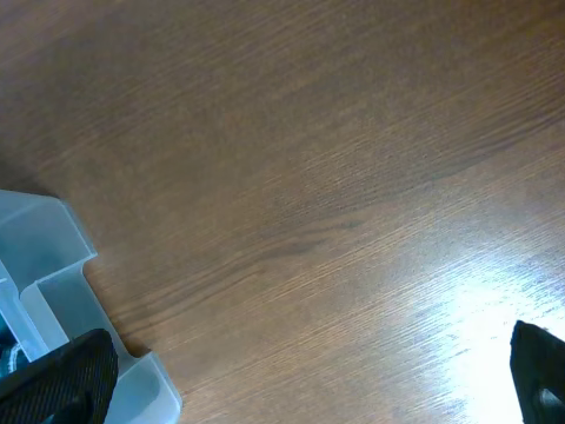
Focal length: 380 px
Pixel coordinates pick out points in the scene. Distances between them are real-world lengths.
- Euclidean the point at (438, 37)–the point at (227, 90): 19.7cm
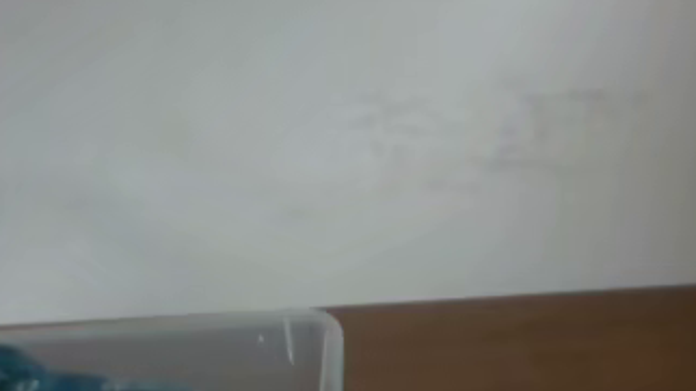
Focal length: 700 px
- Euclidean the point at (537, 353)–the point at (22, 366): 39.6cm
